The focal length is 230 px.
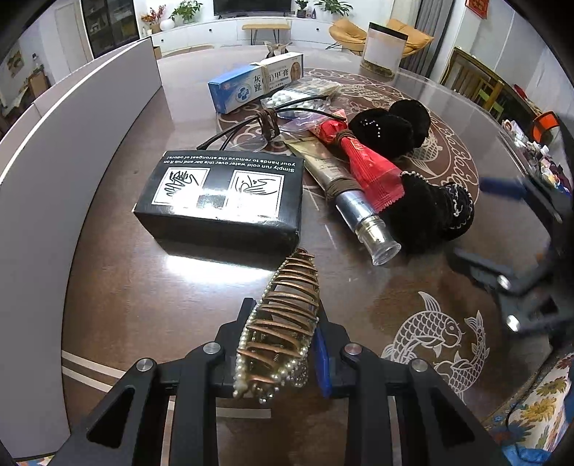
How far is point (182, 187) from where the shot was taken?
0.13 metres

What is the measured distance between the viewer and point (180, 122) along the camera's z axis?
0.22 meters

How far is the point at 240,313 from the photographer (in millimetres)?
103

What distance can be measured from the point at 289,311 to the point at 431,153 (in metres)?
0.26

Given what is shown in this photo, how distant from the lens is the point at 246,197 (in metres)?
0.13

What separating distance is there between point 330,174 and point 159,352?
0.17m

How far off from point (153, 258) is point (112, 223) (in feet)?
0.20

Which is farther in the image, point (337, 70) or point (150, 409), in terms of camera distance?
point (337, 70)

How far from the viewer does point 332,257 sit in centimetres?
14.8

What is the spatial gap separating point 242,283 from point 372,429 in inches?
4.30

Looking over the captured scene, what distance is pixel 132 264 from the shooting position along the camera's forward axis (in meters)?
0.13

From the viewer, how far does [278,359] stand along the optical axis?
0.07 meters

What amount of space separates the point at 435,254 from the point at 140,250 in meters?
0.23

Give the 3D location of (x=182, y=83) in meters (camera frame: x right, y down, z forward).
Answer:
(-0.165, -0.248, 0.278)

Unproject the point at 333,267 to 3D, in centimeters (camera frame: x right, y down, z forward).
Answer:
(3.1, 2.3, 14.4)

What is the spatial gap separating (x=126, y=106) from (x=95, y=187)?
11.3 centimetres

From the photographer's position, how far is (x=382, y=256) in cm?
13.2

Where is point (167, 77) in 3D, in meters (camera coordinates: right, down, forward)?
(-0.214, -0.292, 0.298)

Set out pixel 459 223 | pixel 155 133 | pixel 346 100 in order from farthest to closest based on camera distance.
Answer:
pixel 346 100 → pixel 155 133 → pixel 459 223

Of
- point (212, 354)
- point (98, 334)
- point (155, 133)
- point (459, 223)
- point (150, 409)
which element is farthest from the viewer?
point (155, 133)

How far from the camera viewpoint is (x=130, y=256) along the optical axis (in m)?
0.14

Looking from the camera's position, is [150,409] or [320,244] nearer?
[150,409]

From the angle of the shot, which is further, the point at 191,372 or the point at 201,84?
the point at 201,84
